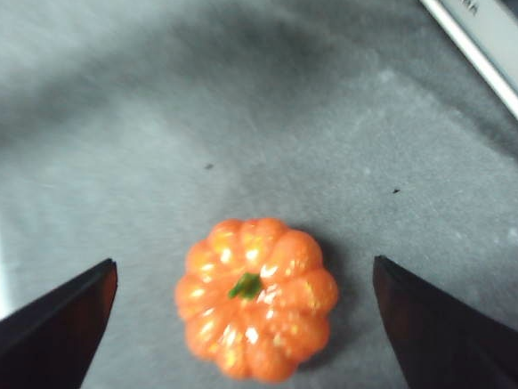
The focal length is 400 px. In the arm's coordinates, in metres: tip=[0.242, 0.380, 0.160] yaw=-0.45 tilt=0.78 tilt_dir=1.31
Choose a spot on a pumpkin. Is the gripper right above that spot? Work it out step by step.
Pumpkin: pixel (257, 310)
Spot straight below the gripper: (273, 296)
Error right in the image ≈ -0.008 m
Error up in the image ≈ -0.006 m
Image right, in the arm's axes = (cos(yaw), sin(yaw)) = (cos(-0.45), sin(-0.45)) = (0.900, -0.435)
Image up, in the arm's axes = (-sin(yaw), cos(yaw)) = (0.435, 0.900)
Move = error right * image right + error up * image up = -0.008 * (0.900, -0.435) + (-0.006) * (0.435, 0.900) = (-0.010, -0.002) m
New position = tip + move = (0.242, 0.380) + (-0.010, -0.002) = (0.232, 0.378) m
Distance to move = sqrt((-0.010)^2 + (-0.002)^2) = 0.010 m
Lined up (within 0.02 m)? 0.010 < 0.02, so yes
